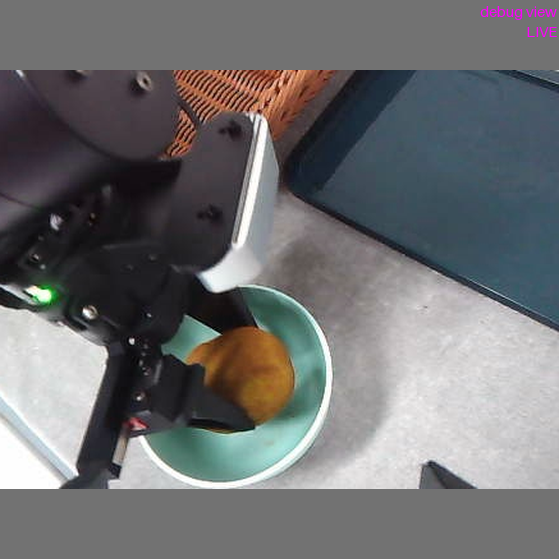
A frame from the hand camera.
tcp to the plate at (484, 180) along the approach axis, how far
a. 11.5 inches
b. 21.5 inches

a

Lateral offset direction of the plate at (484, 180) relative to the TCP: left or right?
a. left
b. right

b

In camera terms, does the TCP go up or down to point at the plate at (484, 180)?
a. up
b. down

a

